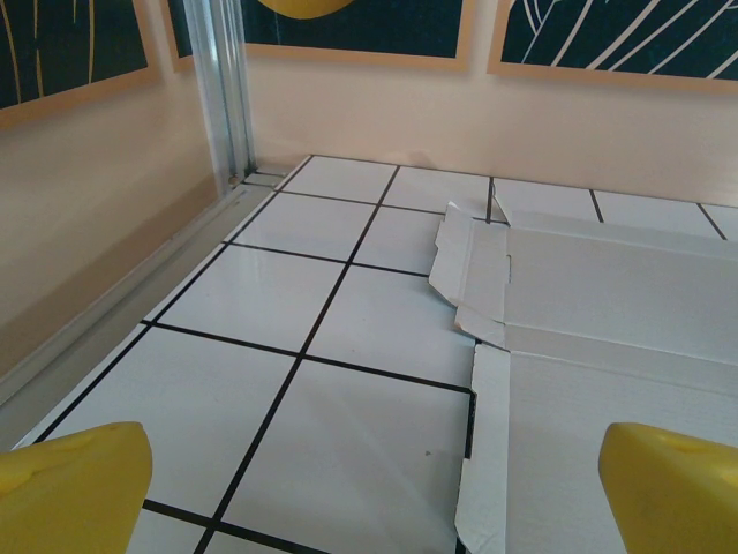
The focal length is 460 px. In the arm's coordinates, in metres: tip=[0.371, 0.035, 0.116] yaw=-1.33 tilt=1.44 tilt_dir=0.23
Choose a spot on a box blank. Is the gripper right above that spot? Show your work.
Box blank: pixel (600, 335)
Where the gripper would land: below the picture
Error right in the picture ≈ 0.149 m
Error up in the picture ≈ 0.159 m
Picture right, in the arm's axes = (cos(yaw), sin(yaw)) = (cos(-1.33), sin(-1.33)) = (0.238, -0.971)
Picture up, in the arm's axes = (-sin(yaw), cos(yaw)) = (0.971, 0.238)
Move = error right × picture right + error up × picture up = 0.149 × (0.238, -0.971) + 0.159 × (0.971, 0.238) = (0.190, -0.107) m
New position = tip + move = (0.371, 0.035) + (0.190, -0.107) = (0.561, -0.072) m
Length of the move = √(0.190² + (-0.107)²) = 0.218 m
Lined up (within 0.02 m)? 0.218 ≥ 0.02, so no
